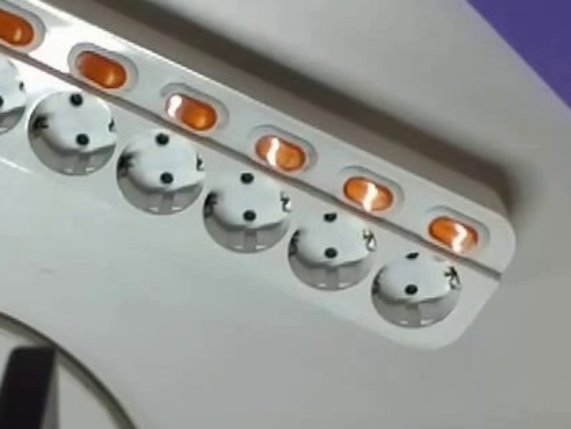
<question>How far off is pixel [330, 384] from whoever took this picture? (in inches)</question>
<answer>about 20.9 in</answer>
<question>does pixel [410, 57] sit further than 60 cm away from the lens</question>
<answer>no</answer>
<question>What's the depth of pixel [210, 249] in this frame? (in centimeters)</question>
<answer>about 45.1 cm</answer>
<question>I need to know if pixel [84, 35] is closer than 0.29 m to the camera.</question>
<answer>no</answer>
